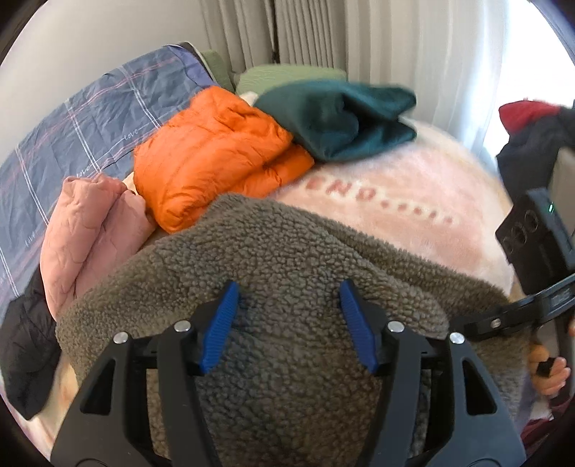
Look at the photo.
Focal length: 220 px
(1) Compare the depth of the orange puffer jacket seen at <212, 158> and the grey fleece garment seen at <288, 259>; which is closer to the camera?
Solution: grey fleece garment
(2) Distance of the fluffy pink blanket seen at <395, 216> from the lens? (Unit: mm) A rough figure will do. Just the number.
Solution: 243
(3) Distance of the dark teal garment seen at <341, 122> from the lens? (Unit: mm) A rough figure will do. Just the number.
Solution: 261
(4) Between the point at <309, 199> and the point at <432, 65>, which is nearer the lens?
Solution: point at <309, 199>
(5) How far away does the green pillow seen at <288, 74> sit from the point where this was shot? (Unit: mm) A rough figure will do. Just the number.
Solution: 788
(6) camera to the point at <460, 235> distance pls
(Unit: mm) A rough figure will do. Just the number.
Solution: 213
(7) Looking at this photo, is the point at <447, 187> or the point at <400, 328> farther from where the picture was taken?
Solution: point at <447, 187>
